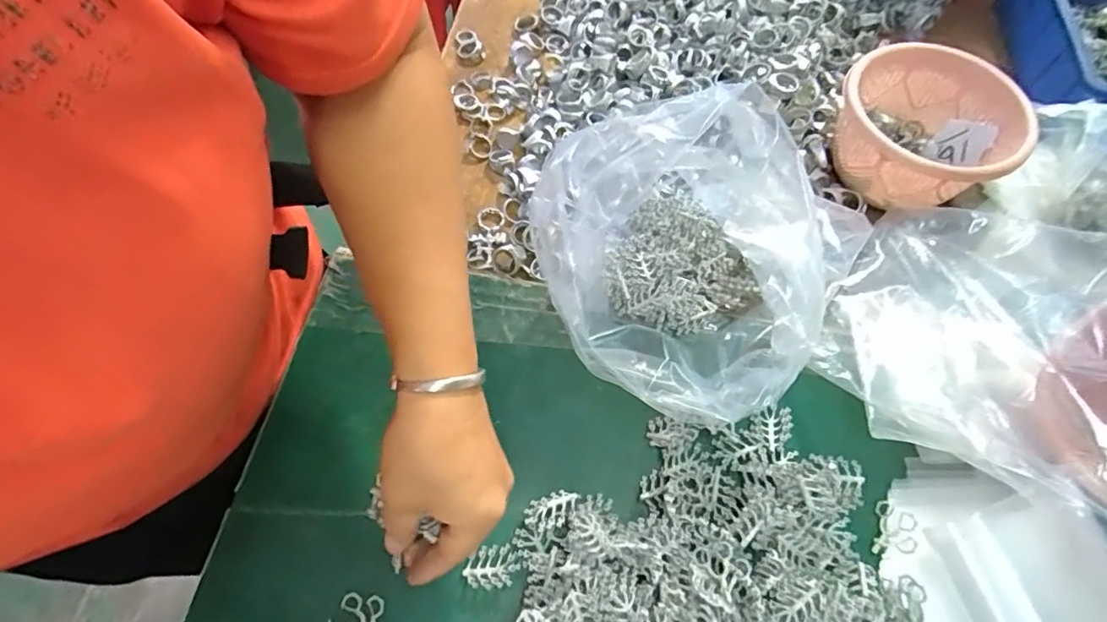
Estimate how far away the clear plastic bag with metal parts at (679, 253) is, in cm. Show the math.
Opposite edges: (530, 231), (870, 231)
Actual size: about 22.8 cm
Size in pixels = 870 - 530 = 340 px
Focal length: about 540 px
Depth = focal length * actual size / size in pixels = 540 * 22.8 / 340 = 36.2 cm
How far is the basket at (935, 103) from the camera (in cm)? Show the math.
Opposite edges: (834, 127), (1037, 125)
Actual size: about 18.1 cm
Size in pixels = sqrt((1037 - 834)^2 + (127 - 125)^2) = 203 px
Depth = focal length * actual size / size in pixels = 540 * 18.1 / 203 = 48.1 cm
